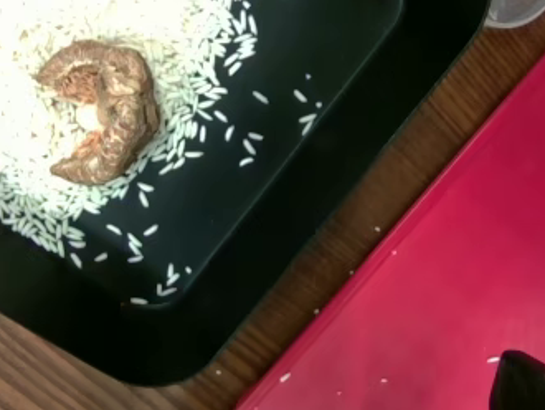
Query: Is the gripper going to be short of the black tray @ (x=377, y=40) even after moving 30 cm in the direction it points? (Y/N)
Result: N
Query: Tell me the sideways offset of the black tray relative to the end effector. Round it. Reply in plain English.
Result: Around 6 cm to the right.
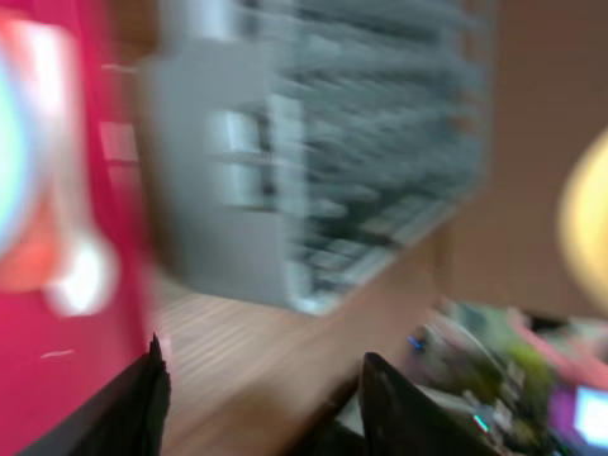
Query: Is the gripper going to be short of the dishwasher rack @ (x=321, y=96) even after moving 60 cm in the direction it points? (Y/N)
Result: N
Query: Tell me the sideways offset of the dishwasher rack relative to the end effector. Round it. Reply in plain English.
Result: Around 6 cm to the right.
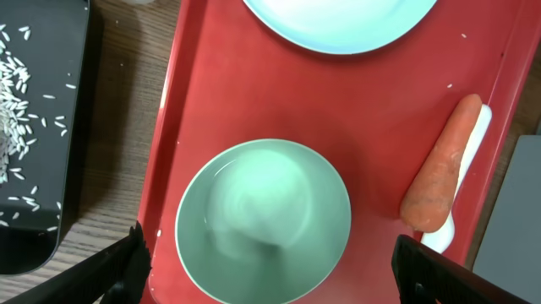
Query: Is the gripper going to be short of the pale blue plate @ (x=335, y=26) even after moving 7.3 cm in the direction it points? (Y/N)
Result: Y
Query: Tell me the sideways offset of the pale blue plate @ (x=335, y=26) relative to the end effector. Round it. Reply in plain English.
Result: Around 5 cm to the right.
